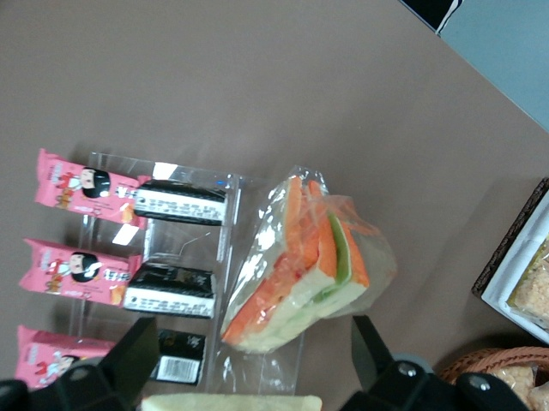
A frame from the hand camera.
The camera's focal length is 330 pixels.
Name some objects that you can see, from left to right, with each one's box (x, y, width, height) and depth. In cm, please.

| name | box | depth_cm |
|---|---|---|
| pink snack package | [15, 325, 100, 64] | 33.9 |
| pink snack package | [19, 239, 123, 68] | 33.3 |
| pink snack package | [35, 149, 111, 80] | 32.8 |
| clear plastic tray | [69, 152, 235, 243] | 40.8 |
| black snack package | [124, 263, 91, 56] | 27.5 |
| black snack package | [134, 180, 92, 45] | 26.9 |
| black snack package | [151, 329, 55, 56] | 28.1 |
| wrapped sandwich | [222, 173, 173, 180] | 18.4 |
| brown woven basket | [439, 347, 110, 37] | 43.5 |

